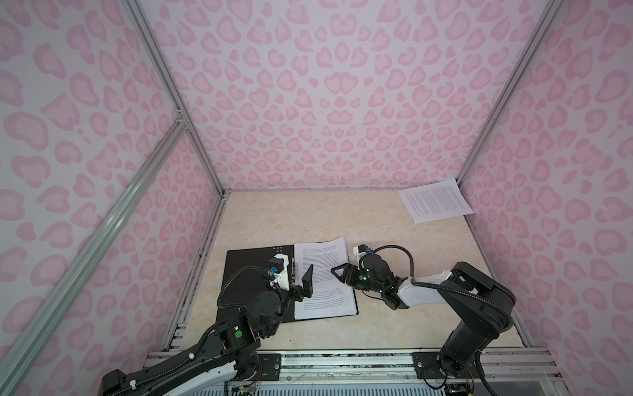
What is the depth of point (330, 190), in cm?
123.8
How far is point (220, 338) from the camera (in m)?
0.541
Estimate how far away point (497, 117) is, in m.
0.951
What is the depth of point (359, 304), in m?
0.870
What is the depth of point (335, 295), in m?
0.881
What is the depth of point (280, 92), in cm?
91.4
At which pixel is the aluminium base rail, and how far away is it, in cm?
(497, 364), 76.2 cm
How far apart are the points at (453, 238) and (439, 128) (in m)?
0.467
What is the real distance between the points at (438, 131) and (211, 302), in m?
1.113
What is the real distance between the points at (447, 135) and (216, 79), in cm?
93.1
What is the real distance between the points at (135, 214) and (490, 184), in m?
1.308
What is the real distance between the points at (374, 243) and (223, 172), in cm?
78.3
